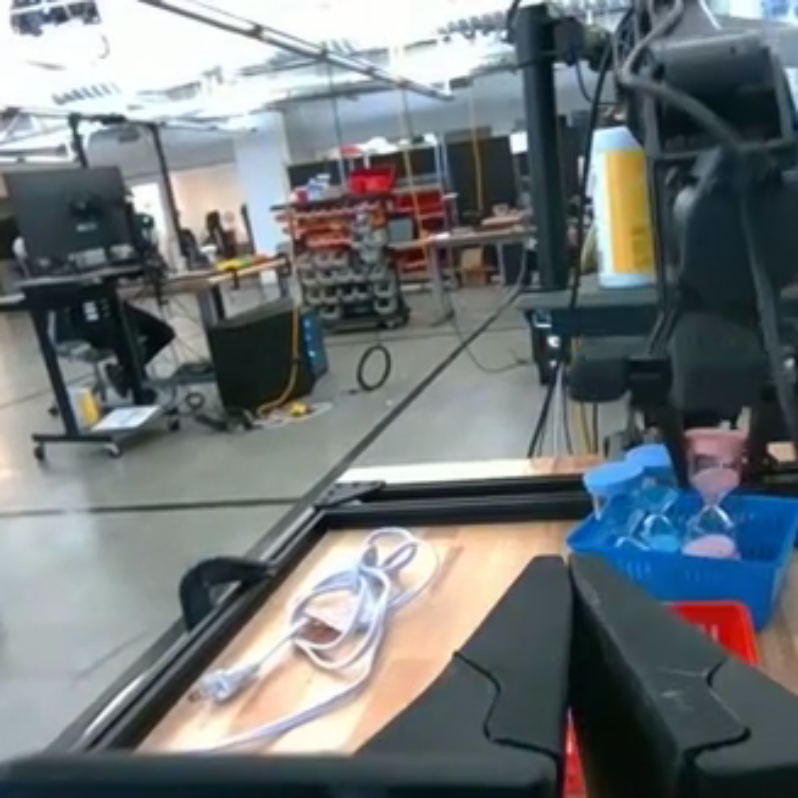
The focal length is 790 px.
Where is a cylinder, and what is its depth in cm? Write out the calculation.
Location: (625, 255)
Opposite edges: (617, 128), (627, 286)
Size in the image = √((627 - 617)² + (286 - 128)²) = 158 px
Real size ≈ 20.5 cm
Distance from the camera = focal length × real size / size in the image = 790 × 20.5 / 158 = 102.5 cm
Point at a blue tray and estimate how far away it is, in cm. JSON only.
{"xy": [679, 577], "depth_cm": 53.9}
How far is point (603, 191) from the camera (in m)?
1.061
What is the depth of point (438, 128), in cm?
517.9
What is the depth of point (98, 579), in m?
2.742
